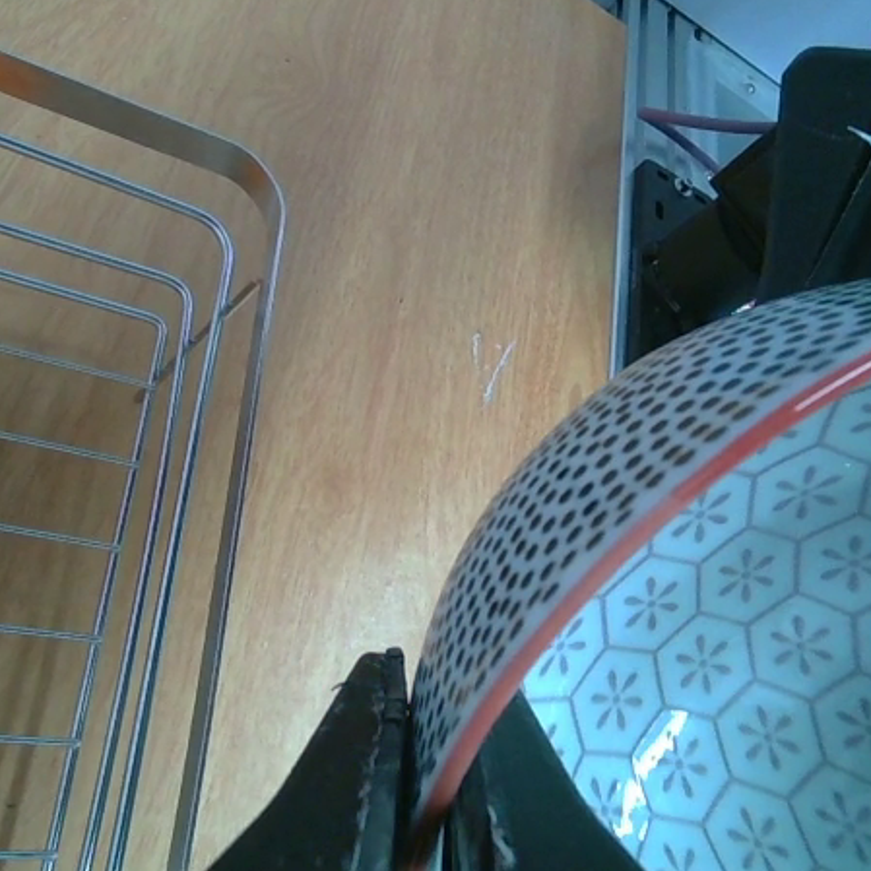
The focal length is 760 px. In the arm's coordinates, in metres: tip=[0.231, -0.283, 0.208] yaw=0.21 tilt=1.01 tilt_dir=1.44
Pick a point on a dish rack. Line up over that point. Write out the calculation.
Dish rack: pixel (10, 563)
Where the gripper would land: (150, 764)
Offset right in the picture ≈ -0.057 m
Offset up in the picture ≈ 0.060 m
Picture right, in the arm's axes = (cos(yaw), sin(yaw)) = (cos(0.21), sin(0.21)) = (0.978, 0.208)
Picture up, in the arm's axes = (-sin(yaw), cos(yaw)) = (-0.208, 0.978)
Move = offset right × picture right + offset up × picture up = -0.057 × (0.978, 0.208) + 0.060 × (-0.208, 0.978) = (-0.068, 0.047) m
Goal = tip + move = (0.231, -0.283) + (-0.068, 0.047) = (0.163, -0.236) m
Length of the move = √((-0.068)² + 0.047²) = 0.083 m
Lined up to begin with (within 0.02 m)? 0.083 ≥ 0.02, so no
